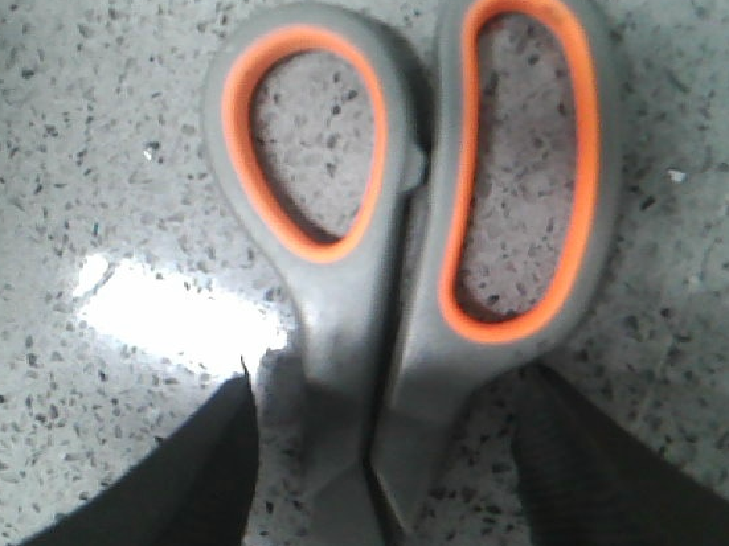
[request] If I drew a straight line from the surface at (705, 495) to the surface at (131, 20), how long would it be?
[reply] about 129 mm
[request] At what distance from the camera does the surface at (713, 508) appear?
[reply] about 71 mm
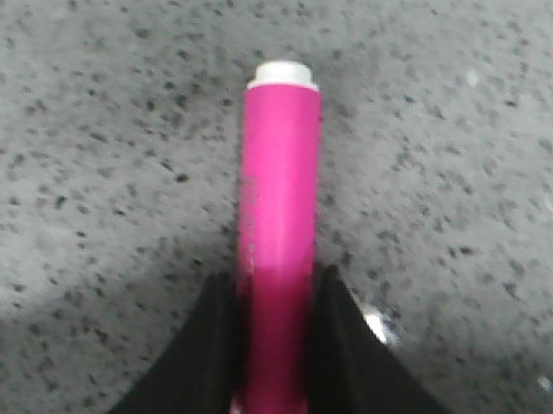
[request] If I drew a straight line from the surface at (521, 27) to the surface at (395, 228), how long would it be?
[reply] about 55 mm
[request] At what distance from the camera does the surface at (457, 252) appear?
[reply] about 135 mm
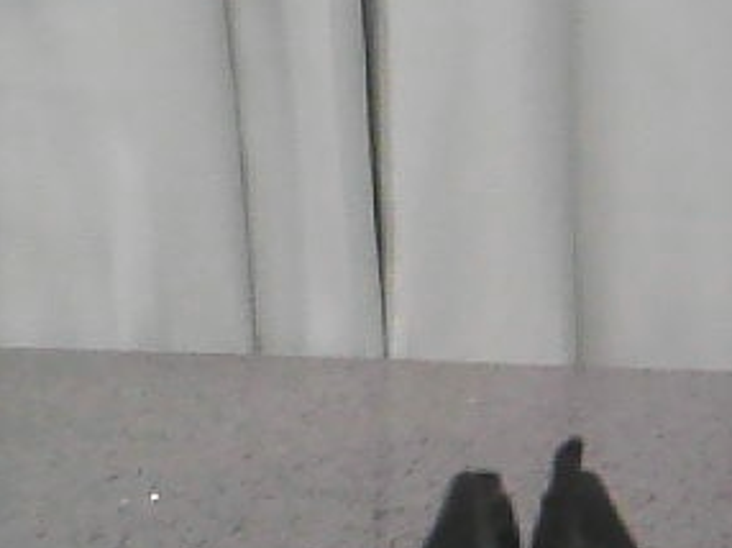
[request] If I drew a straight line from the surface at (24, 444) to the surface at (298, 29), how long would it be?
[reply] about 237 mm
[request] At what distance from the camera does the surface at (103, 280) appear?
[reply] about 715 mm
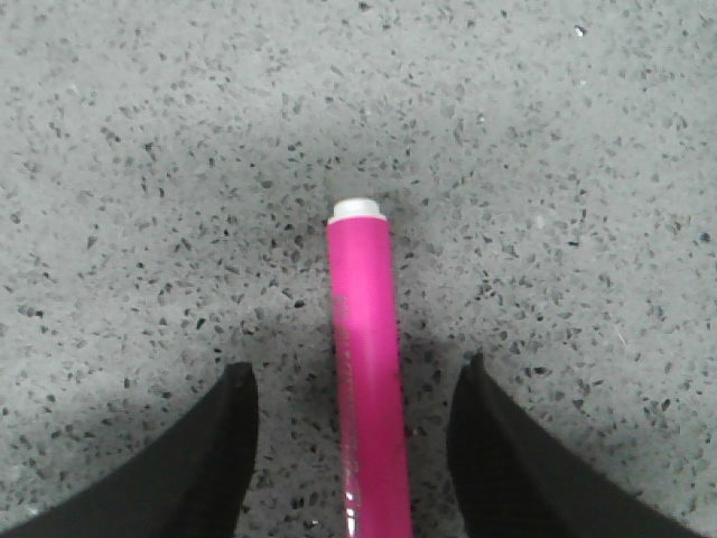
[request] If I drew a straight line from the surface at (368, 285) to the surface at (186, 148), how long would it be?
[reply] about 63 mm
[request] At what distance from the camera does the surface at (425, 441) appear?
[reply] about 140 mm
